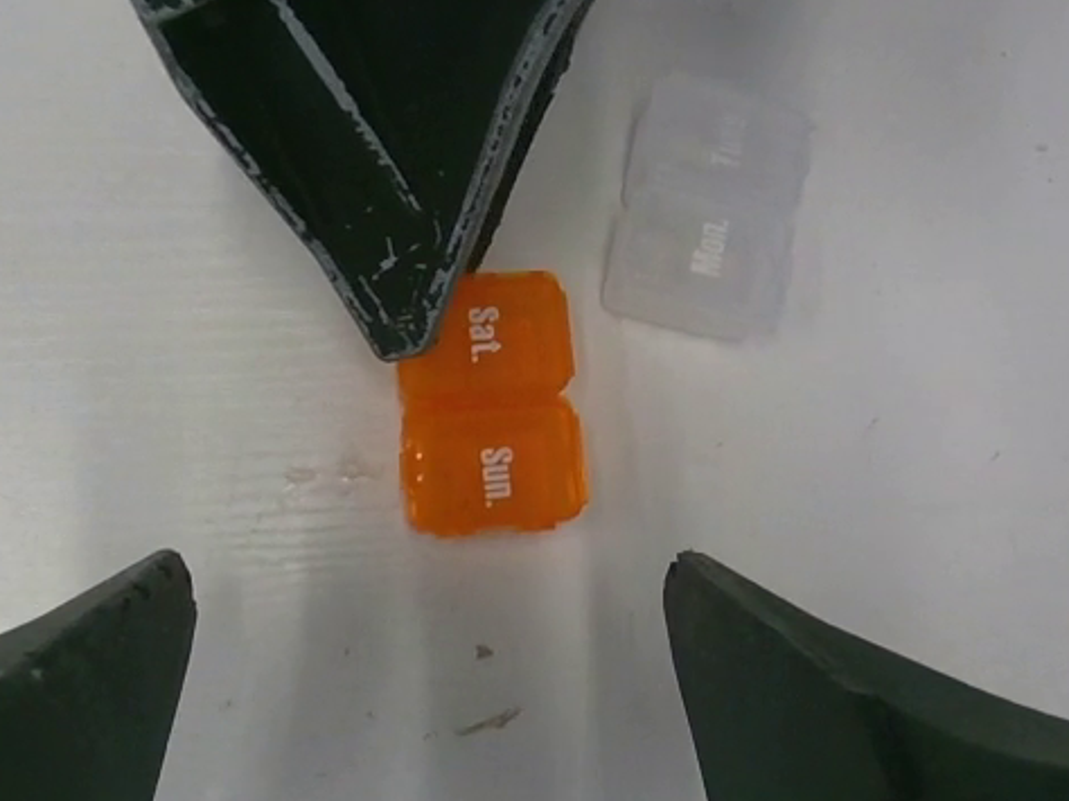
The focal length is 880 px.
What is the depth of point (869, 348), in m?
0.230
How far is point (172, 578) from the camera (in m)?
0.140
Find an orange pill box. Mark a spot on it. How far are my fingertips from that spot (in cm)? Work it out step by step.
Where the fingertips would meet: at (430, 573), depth ≈ 14.9 cm
Orange pill box: at (504, 344), depth ≈ 19.5 cm
Ahead = object depth - fingertip depth = 19.5 - 14.9 = 4.6 cm
Right of the fingertips ≈ 1.6 cm
Down from the fingertips ≈ -4.5 cm
Distance = √(ahead² + right² + down²) = √(4.6² + 1.6² + (-4.5)²) = 6.6 cm
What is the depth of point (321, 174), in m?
0.154
